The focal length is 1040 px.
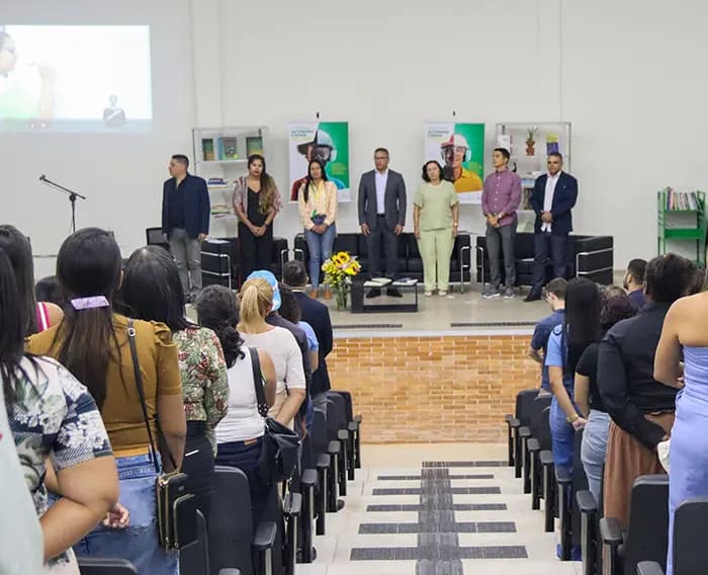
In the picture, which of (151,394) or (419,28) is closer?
(151,394)

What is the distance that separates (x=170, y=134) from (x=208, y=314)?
10338 millimetres

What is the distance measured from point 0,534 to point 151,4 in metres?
12.8

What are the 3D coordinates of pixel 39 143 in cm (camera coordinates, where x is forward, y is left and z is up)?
(1348, 408, 187)

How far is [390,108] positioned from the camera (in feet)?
43.8

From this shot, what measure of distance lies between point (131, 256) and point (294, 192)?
1050cm

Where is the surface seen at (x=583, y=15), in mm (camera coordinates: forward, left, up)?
(13148, -2901, 3439)

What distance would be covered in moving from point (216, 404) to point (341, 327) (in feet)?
22.3

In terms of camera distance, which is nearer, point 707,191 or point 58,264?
point 58,264

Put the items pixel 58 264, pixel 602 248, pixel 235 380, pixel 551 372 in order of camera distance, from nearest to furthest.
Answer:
pixel 58 264, pixel 235 380, pixel 551 372, pixel 602 248

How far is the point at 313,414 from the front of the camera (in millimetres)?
5289

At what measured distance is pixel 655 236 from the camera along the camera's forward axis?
1342 centimetres

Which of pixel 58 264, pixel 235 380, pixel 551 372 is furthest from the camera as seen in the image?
pixel 551 372

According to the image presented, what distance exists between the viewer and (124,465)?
252 centimetres

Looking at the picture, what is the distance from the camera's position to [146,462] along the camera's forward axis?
254cm

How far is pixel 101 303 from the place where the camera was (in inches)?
97.6

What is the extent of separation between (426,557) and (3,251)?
11.1 feet

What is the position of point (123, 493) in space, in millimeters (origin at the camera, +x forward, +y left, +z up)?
(2523, 559, -500)

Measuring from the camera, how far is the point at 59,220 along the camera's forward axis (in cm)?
1357

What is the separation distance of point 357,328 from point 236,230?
4359mm

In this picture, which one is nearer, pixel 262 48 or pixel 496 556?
pixel 496 556

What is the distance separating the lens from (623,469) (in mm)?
3625

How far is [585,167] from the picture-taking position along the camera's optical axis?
13.3 m
